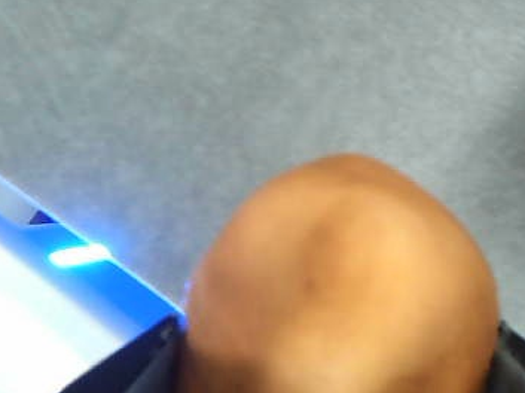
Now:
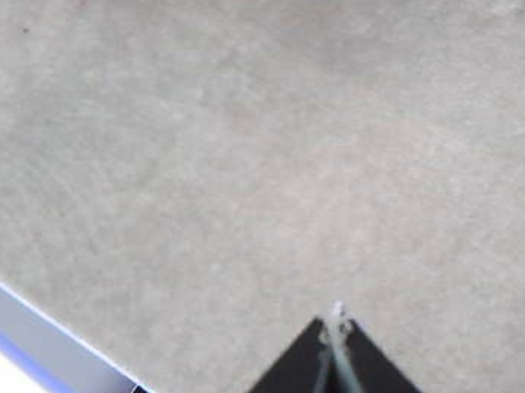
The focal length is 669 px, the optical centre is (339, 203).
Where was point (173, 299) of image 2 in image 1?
[152, 181]
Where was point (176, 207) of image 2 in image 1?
[152, 73]
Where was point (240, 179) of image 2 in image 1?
[228, 46]
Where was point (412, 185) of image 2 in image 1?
[431, 77]
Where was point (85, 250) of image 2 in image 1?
[47, 114]
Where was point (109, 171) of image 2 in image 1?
[68, 18]
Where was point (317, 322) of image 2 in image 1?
on the gripper
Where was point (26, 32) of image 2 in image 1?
out of view
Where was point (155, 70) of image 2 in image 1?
out of view
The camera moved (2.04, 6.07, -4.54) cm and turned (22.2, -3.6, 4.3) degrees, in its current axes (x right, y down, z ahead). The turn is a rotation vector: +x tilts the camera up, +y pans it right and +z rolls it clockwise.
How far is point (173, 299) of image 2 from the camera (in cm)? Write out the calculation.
Match in image 1: (152, 181)
Lens distortion: small
Corrected for the turn = (152, 181) rotated by (-22.2, 3.6, -4.3) degrees = (195, 463)
Shift in y = 463 - 299 = 164 px
Pixels from centre = 463 - 203 = 260 px
Depth = (focal length * move down - pixels from centre * move ahead) / shift = (669 * 6.07 - 260 * (-4.54)) / 164 = (4060.83 - (-1180.4)) / 164 = 5241.23 / 164 = 32.0 cm
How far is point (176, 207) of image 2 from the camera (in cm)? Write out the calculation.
Match in image 1: (152, 73)
Lens distortion: small
Corrected for the turn = (152, 73) rotated by (-22.2, 3.6, -4.3) degrees = (197, 348)
Shift in y = 348 - 207 = 141 px
Pixels from centre = 348 - 203 = 145 px
Depth = (focal length * move down - pixels from centre * move ahead) / shift = (669 * 6.07 - 145 * (-4.54)) / 141 = (4060.83 - (-658.3)) / 141 = 4719.13 / 141 = 33.5 cm
